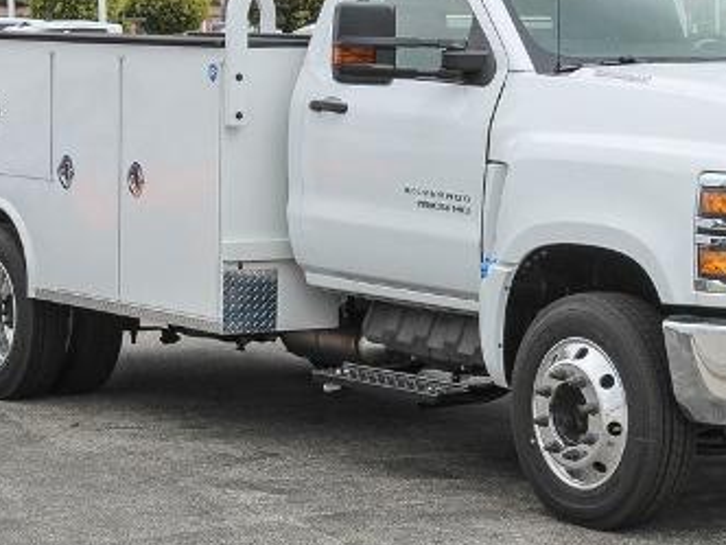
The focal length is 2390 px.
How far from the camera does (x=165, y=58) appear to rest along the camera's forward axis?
410 inches

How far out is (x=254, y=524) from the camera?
28.4 ft

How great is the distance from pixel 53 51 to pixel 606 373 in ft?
13.0

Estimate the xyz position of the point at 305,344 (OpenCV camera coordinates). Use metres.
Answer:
(-0.25, 0.31, 10.41)

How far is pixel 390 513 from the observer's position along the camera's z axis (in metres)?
8.86

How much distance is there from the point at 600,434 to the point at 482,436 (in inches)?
91.7

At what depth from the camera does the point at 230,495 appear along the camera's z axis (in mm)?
9227

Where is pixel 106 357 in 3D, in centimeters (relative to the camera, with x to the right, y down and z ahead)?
(-126, 42, 1182)

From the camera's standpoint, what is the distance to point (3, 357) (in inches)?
465

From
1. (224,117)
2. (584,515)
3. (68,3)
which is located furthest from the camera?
(68,3)

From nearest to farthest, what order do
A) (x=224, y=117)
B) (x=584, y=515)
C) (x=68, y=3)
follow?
1. (x=584, y=515)
2. (x=224, y=117)
3. (x=68, y=3)

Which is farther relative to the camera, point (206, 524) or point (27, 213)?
point (27, 213)

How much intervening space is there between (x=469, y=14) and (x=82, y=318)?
3.19 metres

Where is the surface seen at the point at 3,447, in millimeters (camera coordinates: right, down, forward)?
(-1542, 750, 10356)

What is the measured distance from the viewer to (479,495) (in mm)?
9227

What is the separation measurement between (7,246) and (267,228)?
2.06 metres

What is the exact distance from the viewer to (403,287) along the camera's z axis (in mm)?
9548

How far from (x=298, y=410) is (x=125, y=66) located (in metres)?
1.91

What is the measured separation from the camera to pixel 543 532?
8.48 m

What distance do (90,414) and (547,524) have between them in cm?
332

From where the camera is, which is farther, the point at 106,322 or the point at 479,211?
the point at 106,322

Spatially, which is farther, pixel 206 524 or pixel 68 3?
pixel 68 3

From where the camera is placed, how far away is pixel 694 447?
8340 mm
